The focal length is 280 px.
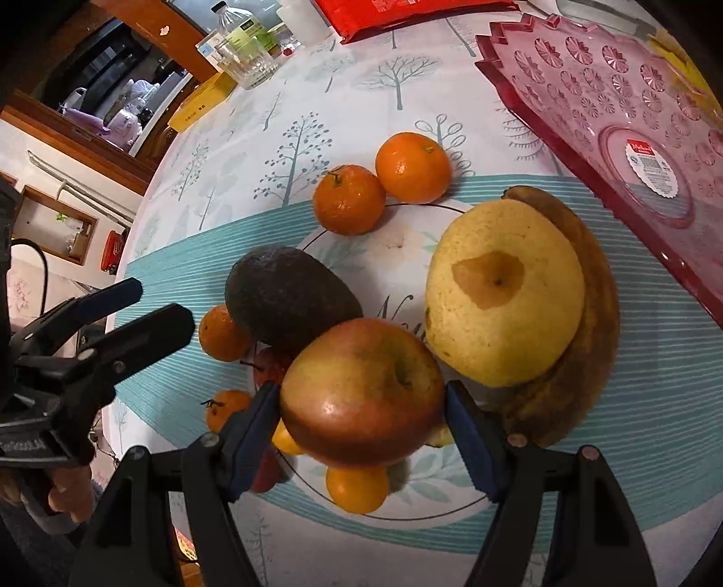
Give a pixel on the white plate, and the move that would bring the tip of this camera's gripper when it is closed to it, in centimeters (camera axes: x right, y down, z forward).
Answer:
(398, 244), offset (2.0, -7.7, 3.3)

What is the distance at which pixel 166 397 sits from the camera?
0.229 metres

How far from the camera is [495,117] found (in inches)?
6.06

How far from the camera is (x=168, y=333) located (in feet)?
0.287

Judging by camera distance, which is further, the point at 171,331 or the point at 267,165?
the point at 267,165

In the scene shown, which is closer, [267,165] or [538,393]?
[538,393]

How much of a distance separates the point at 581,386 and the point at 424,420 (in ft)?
0.226

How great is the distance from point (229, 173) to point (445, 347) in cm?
30.7

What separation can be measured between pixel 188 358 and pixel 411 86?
1.095ft

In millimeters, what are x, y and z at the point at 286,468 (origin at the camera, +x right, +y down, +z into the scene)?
(-51, 105, 159)

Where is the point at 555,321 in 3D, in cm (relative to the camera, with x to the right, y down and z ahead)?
(6.3, 0.3, 7.4)

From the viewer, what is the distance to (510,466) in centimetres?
6.3

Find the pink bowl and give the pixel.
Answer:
[609, 104]

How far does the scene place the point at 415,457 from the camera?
0.431 ft

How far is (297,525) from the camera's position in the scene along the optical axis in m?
0.146

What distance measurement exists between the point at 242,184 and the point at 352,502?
0.288 metres

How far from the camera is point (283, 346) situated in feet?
0.476

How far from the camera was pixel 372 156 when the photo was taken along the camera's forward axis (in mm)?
187

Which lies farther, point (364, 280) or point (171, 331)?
point (364, 280)
